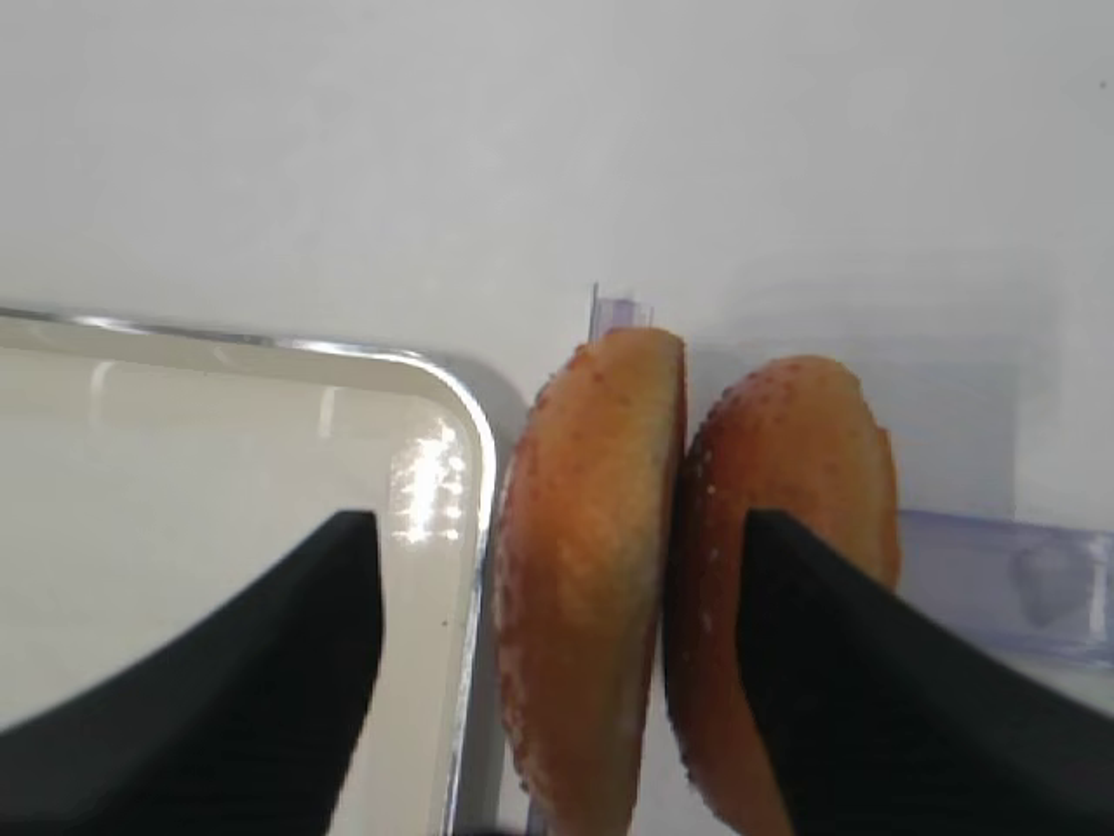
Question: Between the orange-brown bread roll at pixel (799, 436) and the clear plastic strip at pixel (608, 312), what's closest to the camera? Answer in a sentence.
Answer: It looks like the orange-brown bread roll is nearer.

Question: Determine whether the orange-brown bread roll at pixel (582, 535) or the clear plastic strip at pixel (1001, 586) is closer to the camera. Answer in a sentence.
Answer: It's the orange-brown bread roll.

